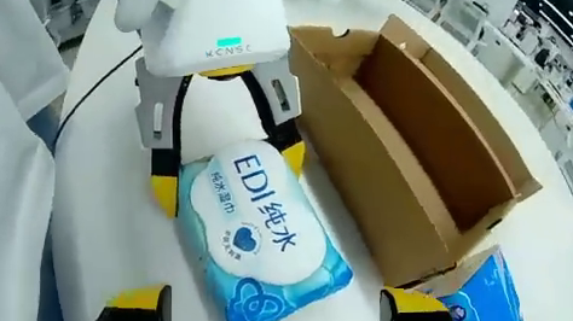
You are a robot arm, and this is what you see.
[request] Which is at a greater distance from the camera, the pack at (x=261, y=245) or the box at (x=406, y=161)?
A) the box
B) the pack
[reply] A)
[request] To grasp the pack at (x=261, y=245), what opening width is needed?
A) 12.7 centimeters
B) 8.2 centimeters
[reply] B)
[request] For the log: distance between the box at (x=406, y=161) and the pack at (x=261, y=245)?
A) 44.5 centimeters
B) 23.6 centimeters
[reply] B)
